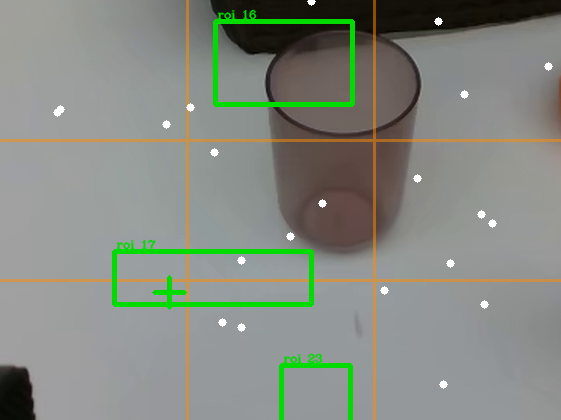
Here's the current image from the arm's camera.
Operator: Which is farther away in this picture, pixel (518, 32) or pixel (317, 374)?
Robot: pixel (518, 32)
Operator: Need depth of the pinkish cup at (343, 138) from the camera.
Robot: about 14.8 in
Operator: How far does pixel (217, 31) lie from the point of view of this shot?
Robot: about 22.3 in
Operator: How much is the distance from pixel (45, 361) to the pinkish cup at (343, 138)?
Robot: about 7.1 in
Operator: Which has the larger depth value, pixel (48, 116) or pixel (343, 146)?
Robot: pixel (48, 116)
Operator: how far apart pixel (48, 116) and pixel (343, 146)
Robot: about 8.7 in
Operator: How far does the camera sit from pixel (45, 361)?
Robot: about 16.8 in
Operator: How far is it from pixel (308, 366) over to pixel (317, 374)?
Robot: about 0.2 in
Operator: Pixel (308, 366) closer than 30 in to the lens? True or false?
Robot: true
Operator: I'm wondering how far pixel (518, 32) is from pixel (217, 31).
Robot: about 7.5 in
